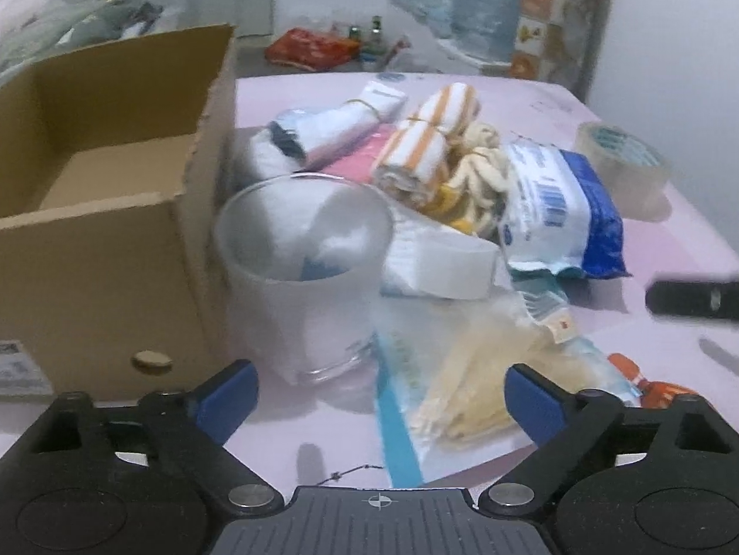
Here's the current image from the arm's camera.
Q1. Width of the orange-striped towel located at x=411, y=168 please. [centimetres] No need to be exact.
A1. 4 centimetres

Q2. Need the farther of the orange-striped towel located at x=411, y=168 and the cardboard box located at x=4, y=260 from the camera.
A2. the orange-striped towel

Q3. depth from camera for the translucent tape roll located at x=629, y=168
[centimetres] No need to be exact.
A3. 33 centimetres

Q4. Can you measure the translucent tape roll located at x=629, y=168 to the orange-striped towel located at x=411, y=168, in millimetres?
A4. 208 millimetres

